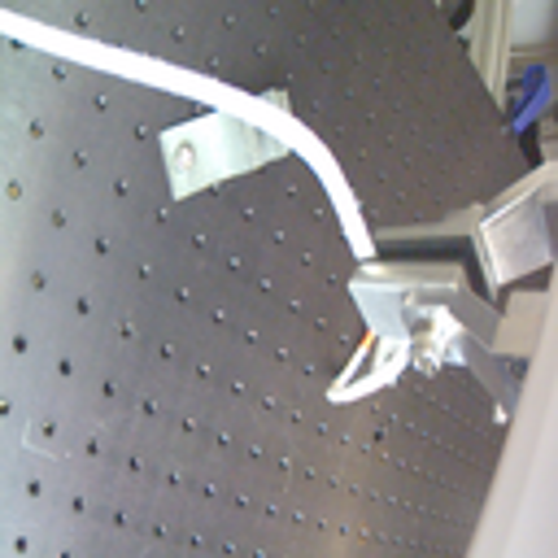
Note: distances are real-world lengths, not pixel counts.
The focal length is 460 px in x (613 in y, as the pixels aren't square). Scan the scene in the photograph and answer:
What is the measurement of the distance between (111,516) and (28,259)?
0.110m

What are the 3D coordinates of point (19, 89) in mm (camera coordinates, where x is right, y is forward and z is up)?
(-123, 192, 68)

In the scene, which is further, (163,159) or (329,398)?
(329,398)

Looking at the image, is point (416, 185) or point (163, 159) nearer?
point (163, 159)

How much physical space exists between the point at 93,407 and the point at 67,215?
0.242 ft

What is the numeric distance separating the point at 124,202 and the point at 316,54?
156mm

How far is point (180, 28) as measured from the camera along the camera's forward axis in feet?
0.795

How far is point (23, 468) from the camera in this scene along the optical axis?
0.197m

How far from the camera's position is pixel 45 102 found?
20.0cm

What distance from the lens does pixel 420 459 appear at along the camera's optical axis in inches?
15.11

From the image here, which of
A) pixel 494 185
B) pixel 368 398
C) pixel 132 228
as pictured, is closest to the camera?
pixel 132 228

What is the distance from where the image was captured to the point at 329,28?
0.309m

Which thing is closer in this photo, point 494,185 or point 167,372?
point 167,372

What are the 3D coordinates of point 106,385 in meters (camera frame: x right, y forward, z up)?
(-0.090, 0.232, -0.043)

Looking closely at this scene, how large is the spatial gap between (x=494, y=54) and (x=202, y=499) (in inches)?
19.92

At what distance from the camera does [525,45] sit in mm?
691

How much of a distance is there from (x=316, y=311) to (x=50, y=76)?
19.7 cm

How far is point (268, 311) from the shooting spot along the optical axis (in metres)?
0.282

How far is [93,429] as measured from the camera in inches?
8.60

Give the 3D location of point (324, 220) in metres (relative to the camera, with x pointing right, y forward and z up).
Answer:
(0.034, 0.308, 0.029)

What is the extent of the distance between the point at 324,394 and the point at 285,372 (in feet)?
0.123

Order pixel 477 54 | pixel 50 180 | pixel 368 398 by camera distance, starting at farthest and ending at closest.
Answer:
pixel 477 54, pixel 368 398, pixel 50 180

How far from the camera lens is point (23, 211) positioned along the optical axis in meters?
0.197
